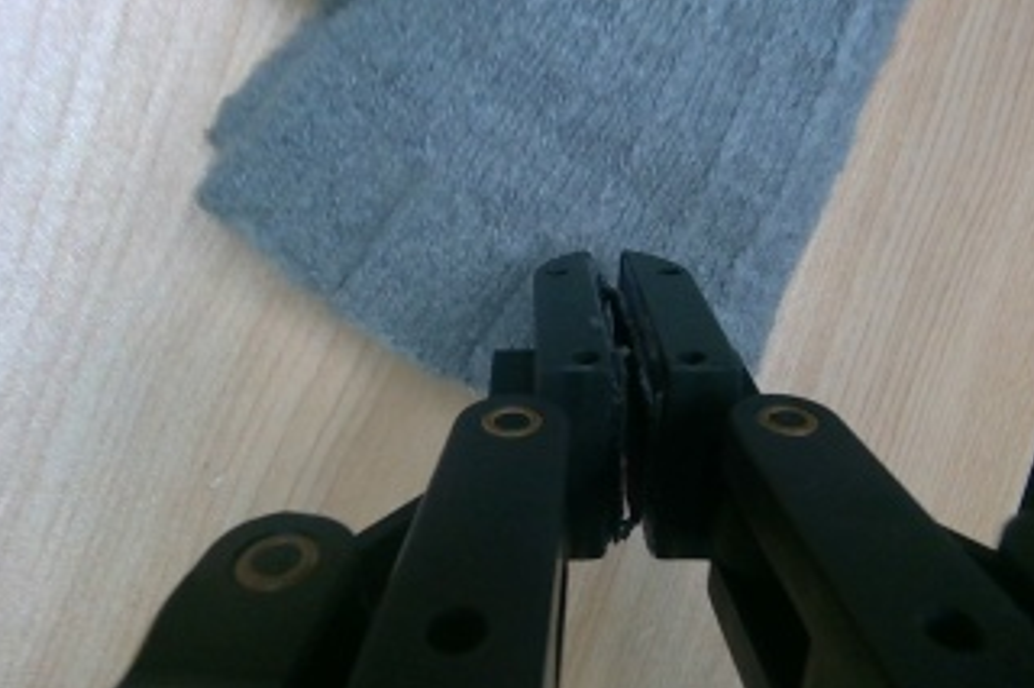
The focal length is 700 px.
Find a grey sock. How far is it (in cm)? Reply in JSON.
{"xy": [550, 98], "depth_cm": 12.1}
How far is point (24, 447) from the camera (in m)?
0.104
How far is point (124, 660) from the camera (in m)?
0.108
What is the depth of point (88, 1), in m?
0.104
